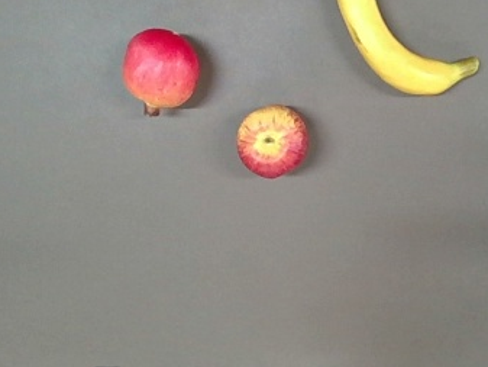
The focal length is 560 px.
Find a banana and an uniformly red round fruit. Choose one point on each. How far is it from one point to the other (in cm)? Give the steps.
Banana: at (411, 73), depth ≈ 56.1 cm
Uniformly red round fruit: at (161, 58), depth ≈ 54.2 cm
Offset across the image ≈ 24.5 cm
Depth offset = 56.1 - 54.2 = 1.9 cm
Straight-line distance = sqrt(offset across the image^2 + depth offset^2) = sqrt(24.5^2 + 1.9^2) = 24.6 cm
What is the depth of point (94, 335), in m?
0.680
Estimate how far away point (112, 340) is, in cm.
68.0
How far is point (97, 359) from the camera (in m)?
0.686
